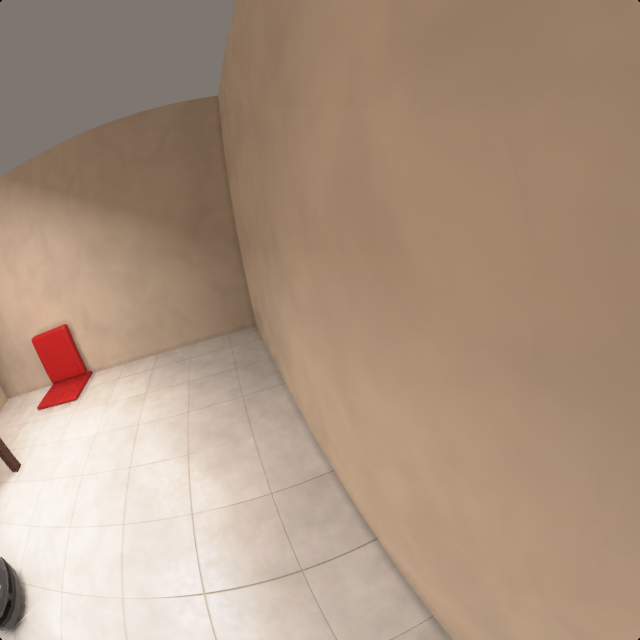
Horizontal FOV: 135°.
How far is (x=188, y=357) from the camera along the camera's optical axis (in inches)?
102.73

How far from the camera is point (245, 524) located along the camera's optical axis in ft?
3.290

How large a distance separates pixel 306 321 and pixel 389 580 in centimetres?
110.6

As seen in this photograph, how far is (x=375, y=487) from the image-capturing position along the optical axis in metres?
0.752

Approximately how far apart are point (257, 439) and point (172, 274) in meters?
1.976

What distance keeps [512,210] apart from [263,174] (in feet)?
3.485

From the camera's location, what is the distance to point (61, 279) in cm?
200.6

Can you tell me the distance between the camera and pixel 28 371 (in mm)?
2018

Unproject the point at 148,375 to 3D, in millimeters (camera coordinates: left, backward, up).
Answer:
(1739, -2340, -563)

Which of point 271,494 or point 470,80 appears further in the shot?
point 271,494

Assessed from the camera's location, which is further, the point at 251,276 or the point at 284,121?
the point at 251,276

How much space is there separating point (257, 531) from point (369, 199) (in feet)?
4.436

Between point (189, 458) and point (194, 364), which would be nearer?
point (189, 458)

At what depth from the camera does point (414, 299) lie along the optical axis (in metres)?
0.383

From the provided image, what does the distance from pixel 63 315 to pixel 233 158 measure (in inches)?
101.48

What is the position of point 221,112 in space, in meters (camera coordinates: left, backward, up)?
(0.970, -2.008, 2.043)

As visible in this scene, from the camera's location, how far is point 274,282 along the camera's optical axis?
1369 millimetres

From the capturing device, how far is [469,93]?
0.579 ft

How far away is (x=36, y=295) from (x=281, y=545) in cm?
348.1

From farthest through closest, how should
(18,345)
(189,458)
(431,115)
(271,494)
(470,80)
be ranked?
1. (18,345)
2. (189,458)
3. (271,494)
4. (431,115)
5. (470,80)

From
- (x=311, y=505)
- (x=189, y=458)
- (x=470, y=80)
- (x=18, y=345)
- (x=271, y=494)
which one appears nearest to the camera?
(x=470, y=80)

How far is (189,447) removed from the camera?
4.867 ft

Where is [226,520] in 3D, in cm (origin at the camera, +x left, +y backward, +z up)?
(45.6, -101.9, -97.7)
